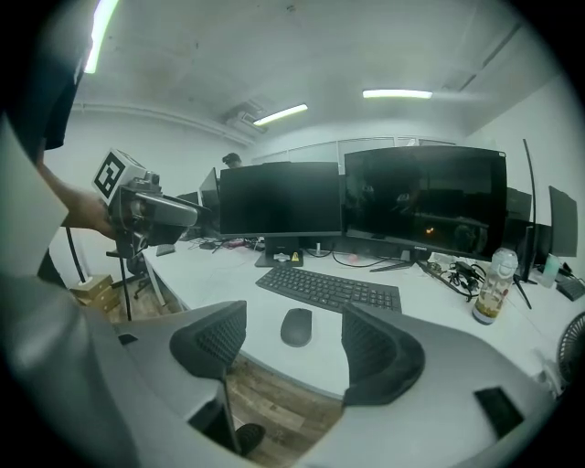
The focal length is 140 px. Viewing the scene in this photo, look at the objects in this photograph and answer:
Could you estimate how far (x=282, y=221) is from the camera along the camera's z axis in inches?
22.63

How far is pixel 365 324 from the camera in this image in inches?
2.42

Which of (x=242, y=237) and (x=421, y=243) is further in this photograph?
(x=242, y=237)

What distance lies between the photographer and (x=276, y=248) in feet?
2.230

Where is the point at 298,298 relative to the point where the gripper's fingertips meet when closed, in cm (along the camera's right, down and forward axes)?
(2.0, 11.9, 24.5)

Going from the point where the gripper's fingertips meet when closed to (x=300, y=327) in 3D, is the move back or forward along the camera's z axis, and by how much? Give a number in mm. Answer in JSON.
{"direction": "forward", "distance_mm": 130}

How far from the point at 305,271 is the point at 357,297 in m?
0.193

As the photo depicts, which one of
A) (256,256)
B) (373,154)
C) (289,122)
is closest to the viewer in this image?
(373,154)

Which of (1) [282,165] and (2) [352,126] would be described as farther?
(2) [352,126]

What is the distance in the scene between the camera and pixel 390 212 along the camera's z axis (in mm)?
445

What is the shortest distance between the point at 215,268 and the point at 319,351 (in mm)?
530

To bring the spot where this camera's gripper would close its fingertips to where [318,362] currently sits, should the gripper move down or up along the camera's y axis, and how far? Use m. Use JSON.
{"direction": "down", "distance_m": 0.166}

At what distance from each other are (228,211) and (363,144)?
3.047 m

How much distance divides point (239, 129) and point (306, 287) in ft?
13.156

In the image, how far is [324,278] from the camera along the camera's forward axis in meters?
0.420

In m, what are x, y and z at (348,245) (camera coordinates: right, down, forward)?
(0.270, 0.054, 0.650)

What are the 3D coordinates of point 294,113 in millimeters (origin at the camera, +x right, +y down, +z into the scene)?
(25, -2965, 2757)

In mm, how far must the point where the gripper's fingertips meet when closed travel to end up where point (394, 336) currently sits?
82

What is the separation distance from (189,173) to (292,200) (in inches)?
113.52

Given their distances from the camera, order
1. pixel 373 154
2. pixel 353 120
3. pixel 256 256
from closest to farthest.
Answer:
1. pixel 373 154
2. pixel 256 256
3. pixel 353 120

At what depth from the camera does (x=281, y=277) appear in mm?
448

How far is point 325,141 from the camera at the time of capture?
2639 mm

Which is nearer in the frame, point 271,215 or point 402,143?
point 271,215

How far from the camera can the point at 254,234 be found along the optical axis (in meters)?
0.582

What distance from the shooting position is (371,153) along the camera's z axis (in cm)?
43.5

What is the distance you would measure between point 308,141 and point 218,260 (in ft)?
10.490

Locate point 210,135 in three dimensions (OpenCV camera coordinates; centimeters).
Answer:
(-191.2, -227.5, 249.7)
